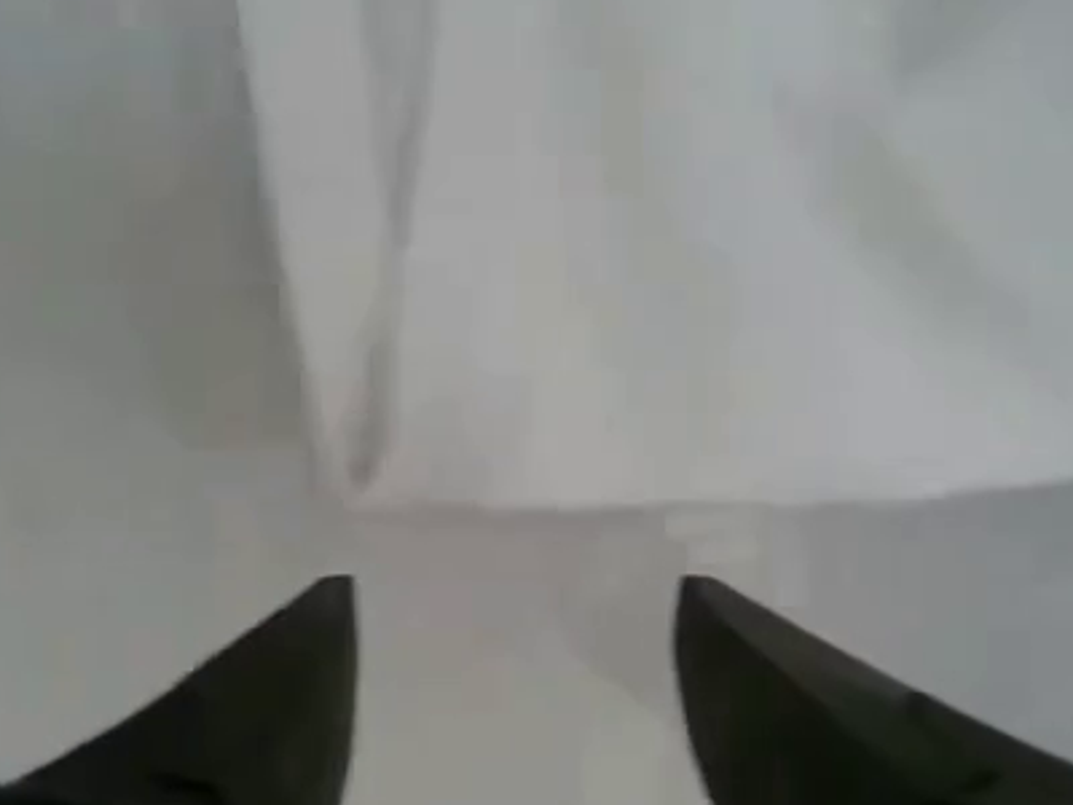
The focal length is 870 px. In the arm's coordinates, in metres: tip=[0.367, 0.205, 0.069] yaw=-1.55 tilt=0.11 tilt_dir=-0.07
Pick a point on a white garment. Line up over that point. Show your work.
White garment: at (784, 242)
Going straight down, the gripper lands at: (490, 484)
Error right in the image ≈ 0.053 m
Error up in the image ≈ 0.046 m
Image right, in the arm's axes = (cos(yaw), sin(yaw)) = (cos(-1.55), sin(-1.55)) = (0.021, -1.000)
Image up, in the arm's axes = (-sin(yaw), cos(yaw)) = (1.000, 0.021)
Move = error right × image right + error up × image up = 0.053 × (0.021, -1.000) + 0.046 × (1.000, 0.021) = (0.047, -0.052) m
Goal = tip + move = (0.367, 0.205) + (0.047, -0.052) = (0.414, 0.153) m
Length of the move = √(0.047² + (-0.052)²) = 0.070 m
Lined up before moving (within 0.02 m)? 0.070 ≥ 0.02, so no
